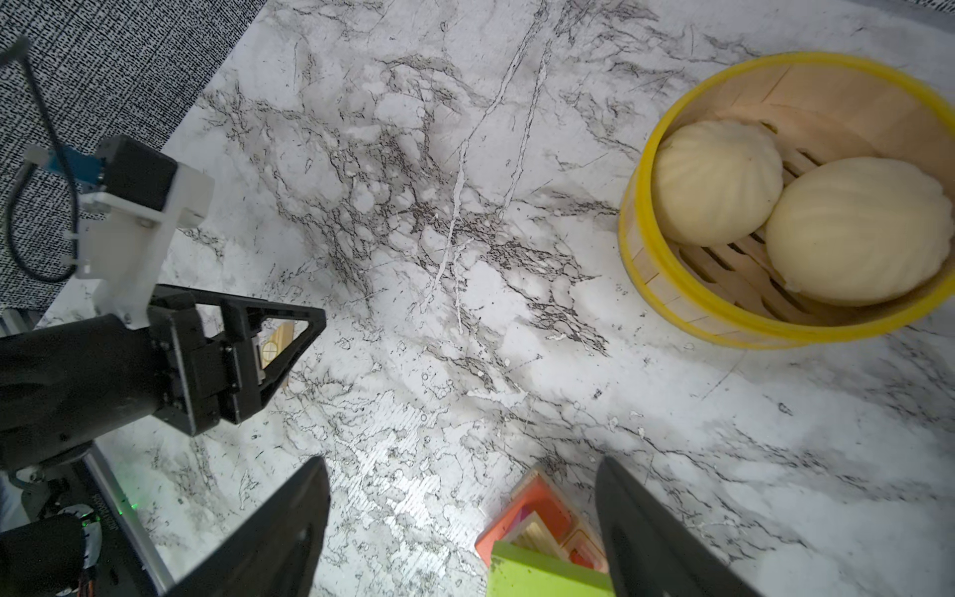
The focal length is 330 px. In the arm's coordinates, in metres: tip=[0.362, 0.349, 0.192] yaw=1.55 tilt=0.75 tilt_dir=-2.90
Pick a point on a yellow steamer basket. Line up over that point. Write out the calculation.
Yellow steamer basket: pixel (837, 106)
Spot straight below the gripper: (513, 413)
Gap right in the picture ≈ 0.216 m
Gap up in the picture ≈ 0.182 m
Picture right, in the arm's axes = (cos(yaw), sin(yaw)) = (cos(1.55), sin(1.55)) = (0.021, 1.000)
Picture up, in the arm's axes = (-sin(yaw), cos(yaw)) = (-1.000, 0.021)
Move = gap right * picture right + gap up * picture up = 0.216 * (0.021, 1.000) + 0.182 * (-1.000, 0.021) = (-0.177, 0.220) m
Target = tip + move = (0.362, 0.349) + (-0.177, 0.220) = (0.185, 0.569) m
Distance to move = sqrt((-0.177)^2 + 0.220^2) = 0.282 m
Lined up before moving (within 0.02 m)? 0.282 >= 0.02, so no
